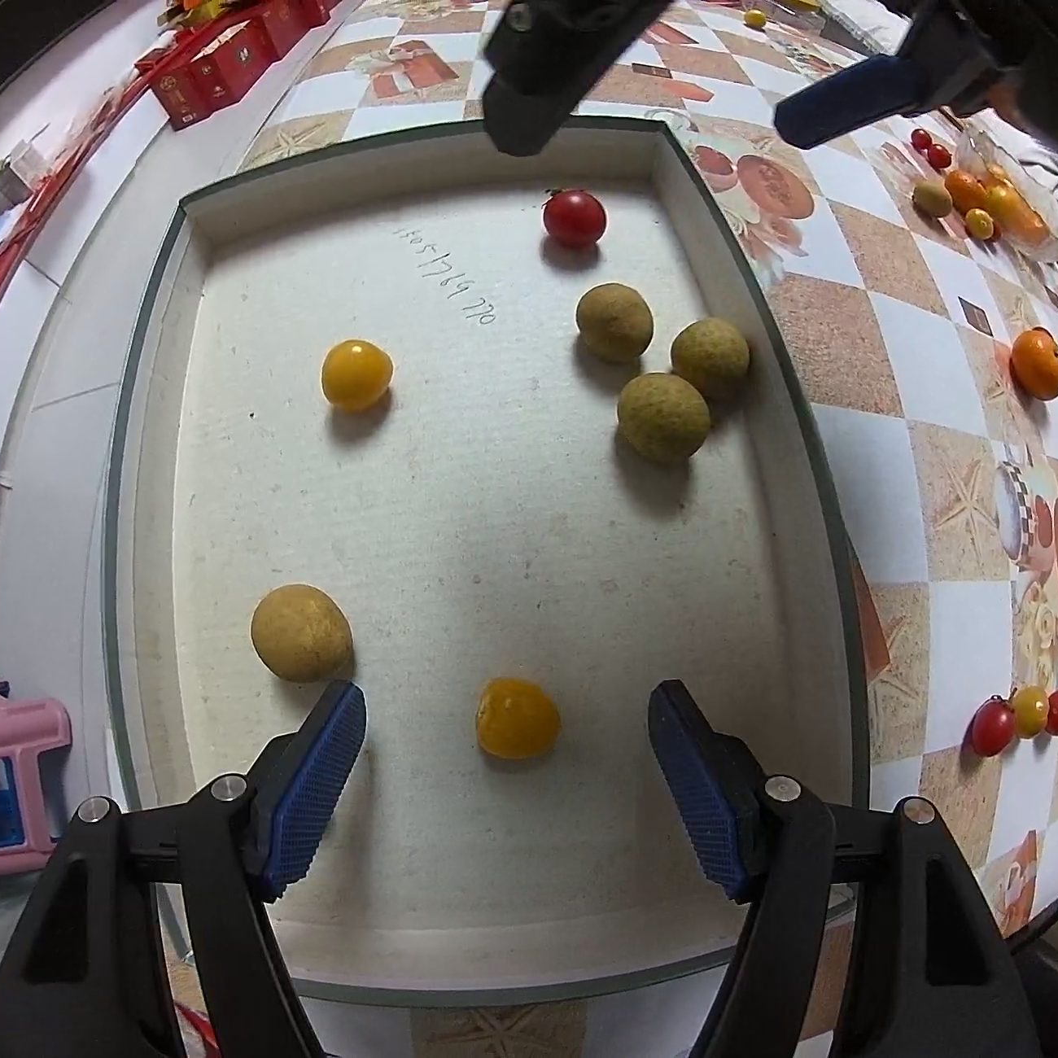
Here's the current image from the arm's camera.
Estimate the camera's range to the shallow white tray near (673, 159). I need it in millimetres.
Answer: 145 millimetres
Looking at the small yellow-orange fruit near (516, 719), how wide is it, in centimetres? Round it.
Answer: 2 centimetres
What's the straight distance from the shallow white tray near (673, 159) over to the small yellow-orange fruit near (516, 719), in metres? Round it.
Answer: 0.21 metres
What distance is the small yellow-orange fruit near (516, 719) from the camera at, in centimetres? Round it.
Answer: 12 centimetres
